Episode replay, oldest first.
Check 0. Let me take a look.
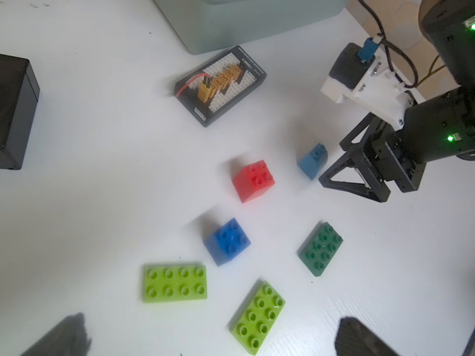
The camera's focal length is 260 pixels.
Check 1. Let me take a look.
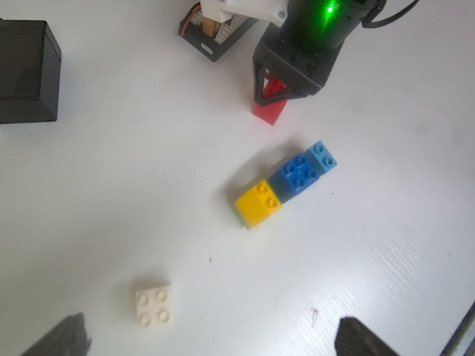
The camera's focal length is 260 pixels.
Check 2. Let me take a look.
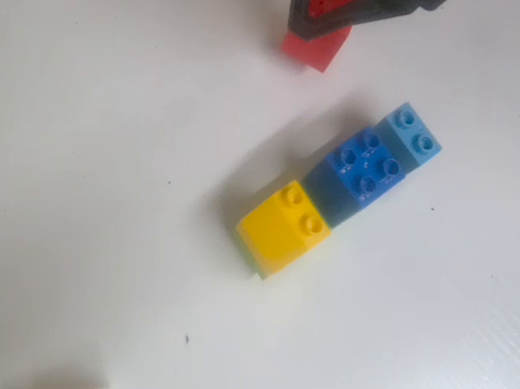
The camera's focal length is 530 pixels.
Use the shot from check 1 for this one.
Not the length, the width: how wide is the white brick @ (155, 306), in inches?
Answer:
1.2 inches
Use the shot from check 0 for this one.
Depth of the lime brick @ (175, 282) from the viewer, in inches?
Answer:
10.3 inches
